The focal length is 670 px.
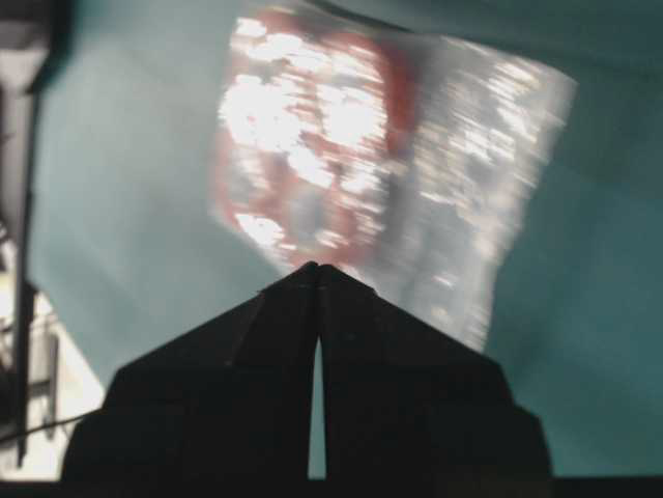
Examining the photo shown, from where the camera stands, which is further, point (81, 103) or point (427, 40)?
point (81, 103)

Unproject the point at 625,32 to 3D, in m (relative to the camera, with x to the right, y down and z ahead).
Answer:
(0.099, -0.075, 0.224)

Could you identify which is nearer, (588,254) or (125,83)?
(588,254)

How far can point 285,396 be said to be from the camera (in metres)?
0.102

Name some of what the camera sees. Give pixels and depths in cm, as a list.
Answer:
- bag [383, 155]: 31.1 cm

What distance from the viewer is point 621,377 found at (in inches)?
9.20

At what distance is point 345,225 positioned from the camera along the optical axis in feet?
1.098

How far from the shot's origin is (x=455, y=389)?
0.083 meters

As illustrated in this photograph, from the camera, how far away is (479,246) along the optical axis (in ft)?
0.902

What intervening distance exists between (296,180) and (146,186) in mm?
187

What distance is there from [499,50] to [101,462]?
0.760ft

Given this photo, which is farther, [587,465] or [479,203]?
[479,203]

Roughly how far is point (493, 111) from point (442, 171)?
3.4cm

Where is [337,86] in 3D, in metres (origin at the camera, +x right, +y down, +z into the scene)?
(0.005, -0.083, 0.326)

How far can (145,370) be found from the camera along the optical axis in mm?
89

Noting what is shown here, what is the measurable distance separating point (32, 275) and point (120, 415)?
2.347 ft

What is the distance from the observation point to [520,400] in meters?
0.266

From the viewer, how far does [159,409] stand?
0.262 feet
